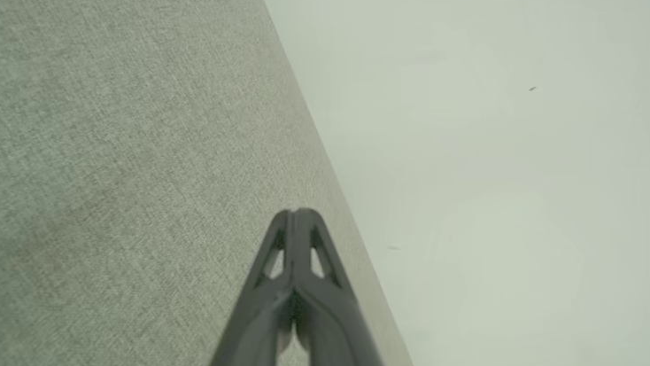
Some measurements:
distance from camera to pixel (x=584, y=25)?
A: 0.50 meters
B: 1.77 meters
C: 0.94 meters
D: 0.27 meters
A
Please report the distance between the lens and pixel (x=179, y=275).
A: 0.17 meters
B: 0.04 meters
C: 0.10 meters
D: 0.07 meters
A
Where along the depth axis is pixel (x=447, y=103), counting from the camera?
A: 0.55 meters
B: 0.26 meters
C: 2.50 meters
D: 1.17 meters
A
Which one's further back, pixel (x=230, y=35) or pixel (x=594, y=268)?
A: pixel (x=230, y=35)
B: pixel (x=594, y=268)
B
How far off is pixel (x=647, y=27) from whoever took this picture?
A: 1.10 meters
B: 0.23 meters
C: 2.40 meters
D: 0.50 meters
D
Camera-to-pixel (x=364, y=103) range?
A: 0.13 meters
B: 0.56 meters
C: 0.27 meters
B
